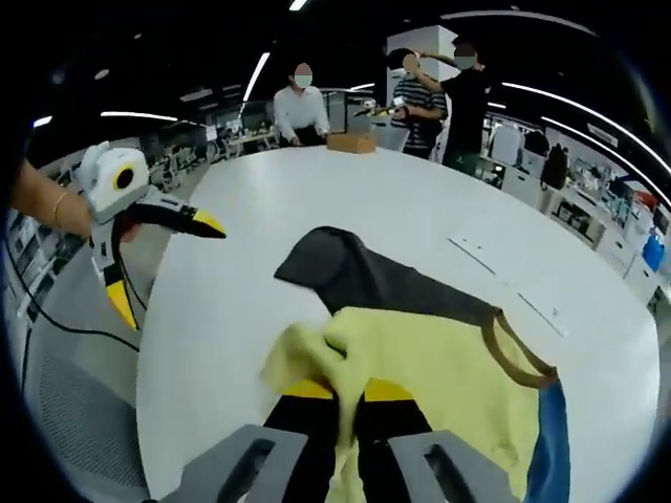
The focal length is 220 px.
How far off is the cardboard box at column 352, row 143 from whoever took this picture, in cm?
110.1 cm
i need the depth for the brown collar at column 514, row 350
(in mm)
201 mm
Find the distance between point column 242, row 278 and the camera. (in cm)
31.6 cm
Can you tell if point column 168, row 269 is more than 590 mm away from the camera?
nope
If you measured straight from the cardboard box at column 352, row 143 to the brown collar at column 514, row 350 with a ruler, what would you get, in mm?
1231 mm
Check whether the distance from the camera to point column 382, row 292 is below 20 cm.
nope
